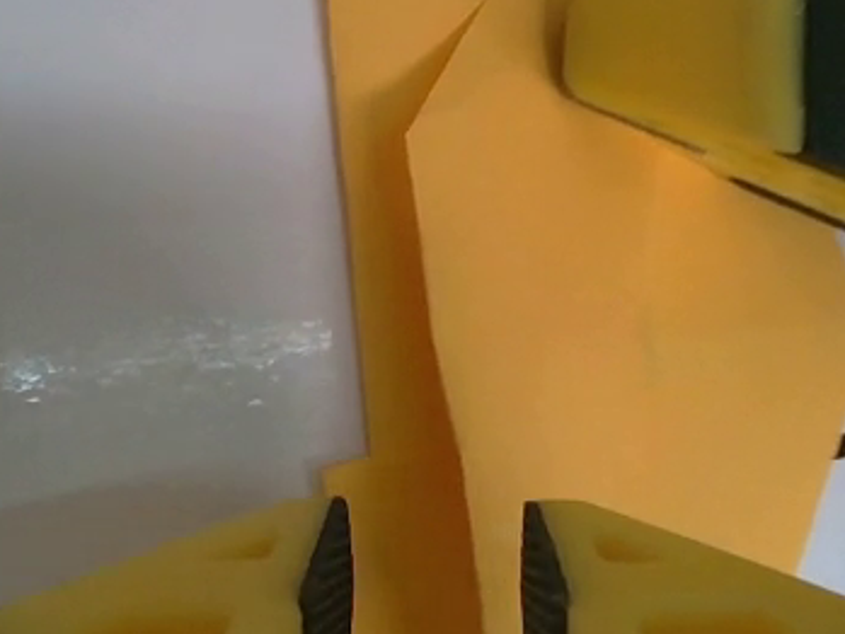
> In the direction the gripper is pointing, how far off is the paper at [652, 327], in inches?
2.0in
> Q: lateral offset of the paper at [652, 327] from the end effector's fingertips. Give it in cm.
3.3cm to the right
